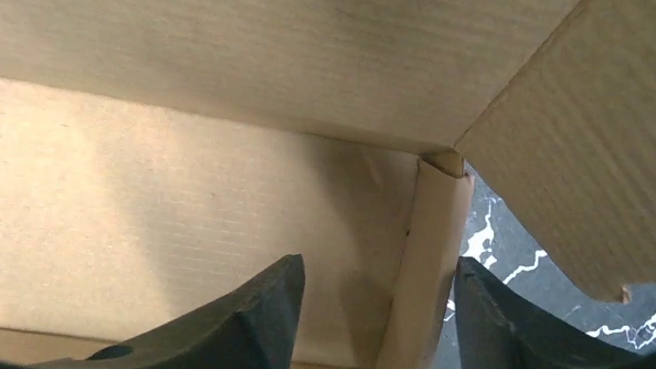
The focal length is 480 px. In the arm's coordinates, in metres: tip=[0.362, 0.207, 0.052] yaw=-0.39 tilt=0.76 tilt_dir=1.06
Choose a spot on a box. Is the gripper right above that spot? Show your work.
Box: at (108, 196)
Spot straight below the gripper: (368, 245)
Error right in the image ≈ -0.091 m
Error up in the image ≈ 0.020 m
Image right, in the arm's axes = (cos(yaw), sin(yaw)) = (cos(-0.39), sin(-0.39)) = (0.925, -0.380)
Image up, in the arm's axes = (-sin(yaw), cos(yaw)) = (0.380, 0.925)
Move = error right × image right + error up × image up = -0.091 × (0.925, -0.380) + 0.020 × (0.380, 0.925) = (-0.077, 0.053) m
Goal = tip + move = (0.362, 0.207) + (-0.077, 0.053) = (0.285, 0.260) m
Length of the move = √((-0.077)² + 0.053²) = 0.093 m
Lined up (within 0.02 m)? 0.093 ≥ 0.02, so no
